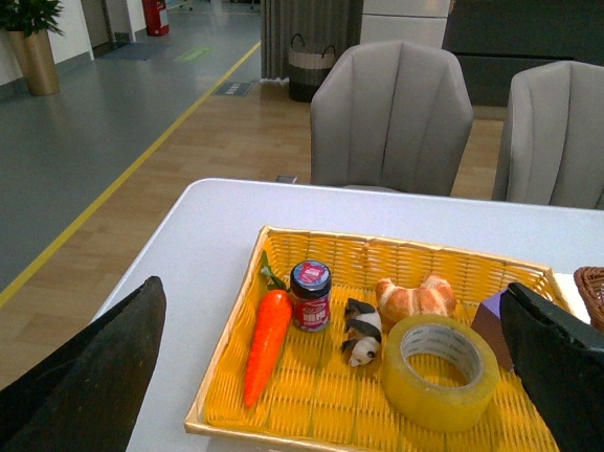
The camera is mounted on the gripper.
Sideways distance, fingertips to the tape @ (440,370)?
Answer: right by 16.0 cm
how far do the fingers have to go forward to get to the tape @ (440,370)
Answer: 23.3 cm
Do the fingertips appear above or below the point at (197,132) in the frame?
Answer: below
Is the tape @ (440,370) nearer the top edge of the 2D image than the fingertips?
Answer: no
